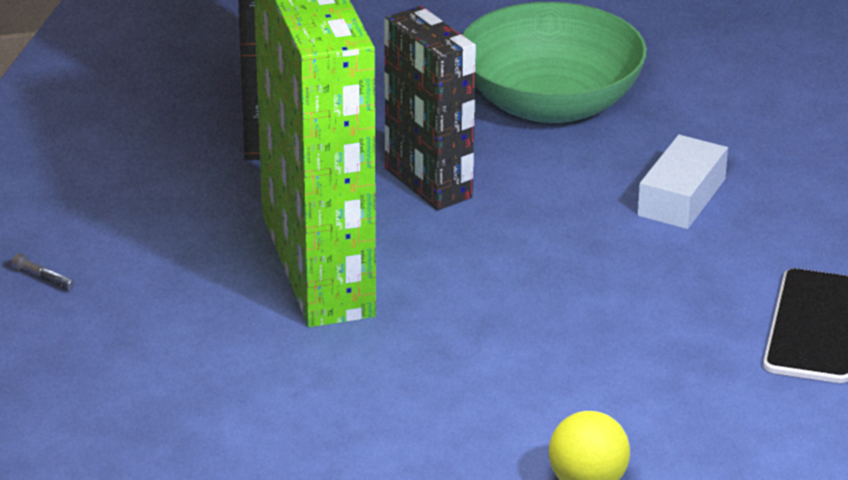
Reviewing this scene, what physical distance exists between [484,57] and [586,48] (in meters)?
0.110

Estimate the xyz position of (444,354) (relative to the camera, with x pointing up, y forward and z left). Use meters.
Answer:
(-0.101, 2.283, -0.018)

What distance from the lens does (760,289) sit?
236.8cm

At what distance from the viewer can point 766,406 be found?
222.3 centimetres

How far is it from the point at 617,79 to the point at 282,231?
1.485 feet

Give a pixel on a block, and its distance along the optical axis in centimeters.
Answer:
[682, 181], 245.2 centimeters

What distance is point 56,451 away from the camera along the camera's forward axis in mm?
2167

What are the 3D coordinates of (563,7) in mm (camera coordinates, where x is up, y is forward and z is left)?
(242, 2686, -145)

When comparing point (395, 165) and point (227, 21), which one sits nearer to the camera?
point (395, 165)

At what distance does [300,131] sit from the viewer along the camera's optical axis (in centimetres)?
221.2

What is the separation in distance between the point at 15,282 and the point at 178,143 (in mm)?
275

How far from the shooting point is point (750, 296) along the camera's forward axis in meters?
2.359

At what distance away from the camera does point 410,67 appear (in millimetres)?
2427

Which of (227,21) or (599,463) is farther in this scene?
(227,21)

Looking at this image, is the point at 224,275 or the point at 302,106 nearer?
the point at 302,106

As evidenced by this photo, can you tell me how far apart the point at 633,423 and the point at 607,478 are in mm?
119

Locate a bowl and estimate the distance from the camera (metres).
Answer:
[554,59], 2.688 metres

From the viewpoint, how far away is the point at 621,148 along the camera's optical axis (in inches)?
101.14

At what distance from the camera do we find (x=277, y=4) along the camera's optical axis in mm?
2232
